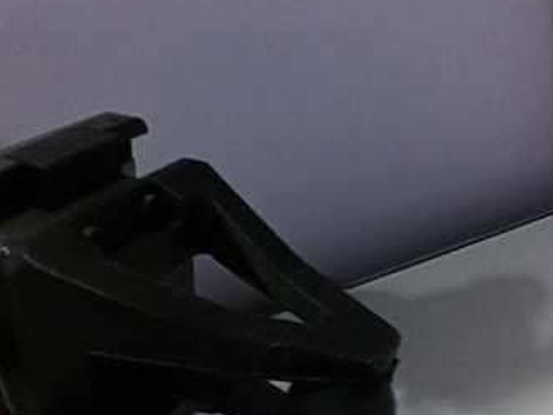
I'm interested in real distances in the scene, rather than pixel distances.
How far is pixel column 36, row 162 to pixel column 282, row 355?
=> It's about 8.3 cm.
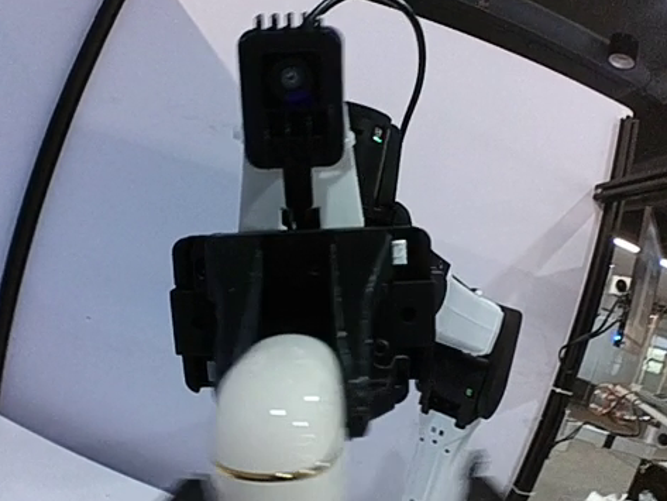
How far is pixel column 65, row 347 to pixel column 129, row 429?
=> It's about 18.7 cm.
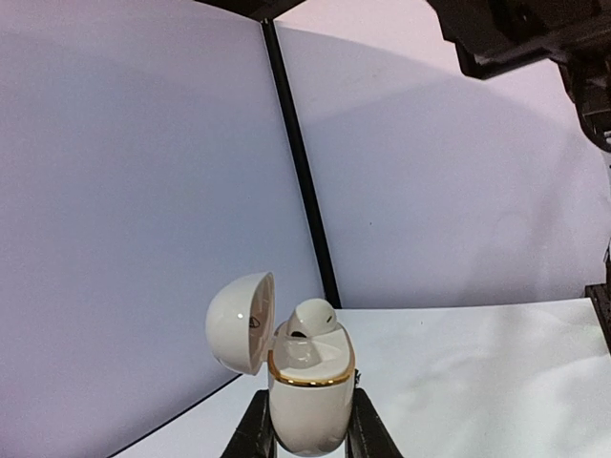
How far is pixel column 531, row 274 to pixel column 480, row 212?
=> It's about 20.2 cm.
